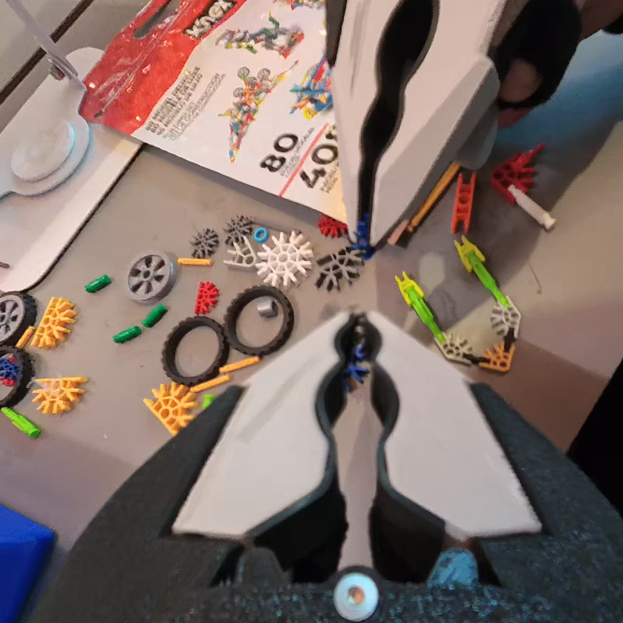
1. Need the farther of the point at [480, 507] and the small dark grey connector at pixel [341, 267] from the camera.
the small dark grey connector at pixel [341, 267]
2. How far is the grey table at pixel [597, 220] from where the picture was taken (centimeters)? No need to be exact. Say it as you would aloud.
nineteen centimetres
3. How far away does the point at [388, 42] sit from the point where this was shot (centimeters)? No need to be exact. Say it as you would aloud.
fourteen centimetres
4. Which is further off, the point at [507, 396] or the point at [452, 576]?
the point at [507, 396]
